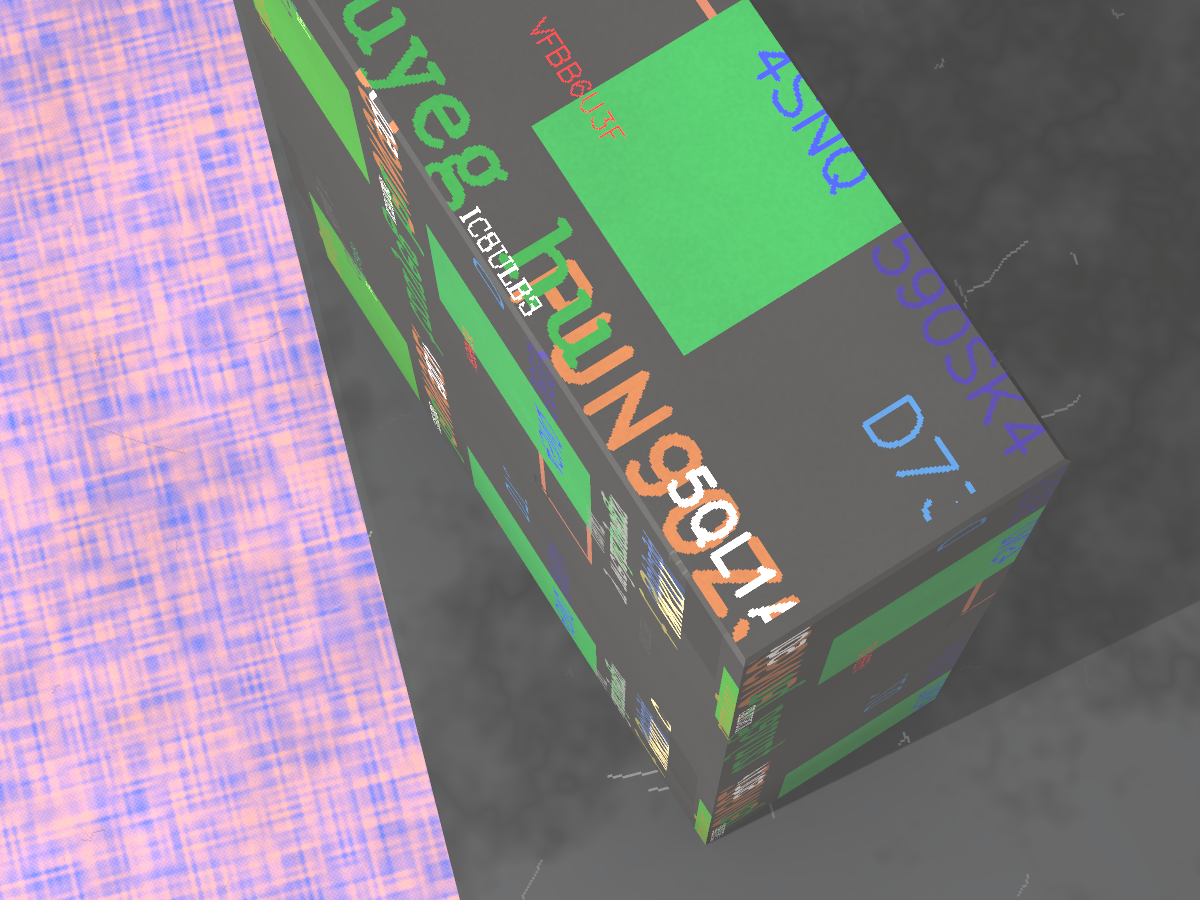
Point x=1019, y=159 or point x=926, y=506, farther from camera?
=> Point x=1019, y=159
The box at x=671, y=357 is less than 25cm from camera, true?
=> No
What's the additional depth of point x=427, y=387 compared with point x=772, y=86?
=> Approximately 17.5cm
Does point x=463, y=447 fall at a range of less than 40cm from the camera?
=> No
